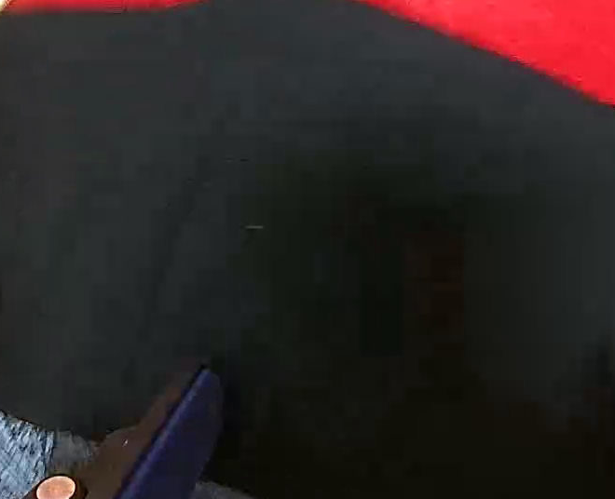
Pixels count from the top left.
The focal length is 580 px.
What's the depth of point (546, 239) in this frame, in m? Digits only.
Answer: 0.137
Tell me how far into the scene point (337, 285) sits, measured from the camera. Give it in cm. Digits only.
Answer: 14.2
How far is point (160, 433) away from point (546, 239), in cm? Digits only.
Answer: 10.2
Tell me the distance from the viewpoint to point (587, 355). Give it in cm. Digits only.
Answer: 12.2
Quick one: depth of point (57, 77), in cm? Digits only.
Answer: 19.9
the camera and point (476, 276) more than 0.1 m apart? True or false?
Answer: true
